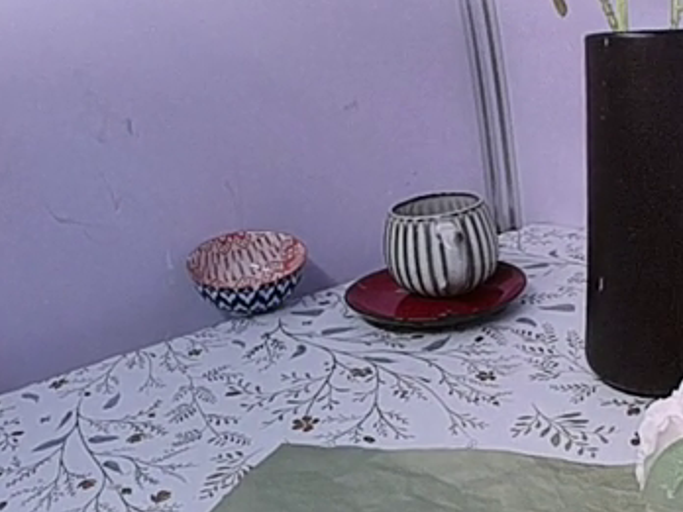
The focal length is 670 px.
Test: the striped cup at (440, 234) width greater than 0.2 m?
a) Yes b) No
b)
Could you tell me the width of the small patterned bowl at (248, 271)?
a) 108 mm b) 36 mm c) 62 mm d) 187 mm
a)
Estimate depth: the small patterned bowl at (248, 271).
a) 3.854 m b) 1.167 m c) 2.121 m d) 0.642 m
d)
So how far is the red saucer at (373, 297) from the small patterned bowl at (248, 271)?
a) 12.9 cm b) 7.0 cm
a)
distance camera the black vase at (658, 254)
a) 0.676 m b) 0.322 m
b)
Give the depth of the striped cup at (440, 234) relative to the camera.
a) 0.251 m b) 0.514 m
b)
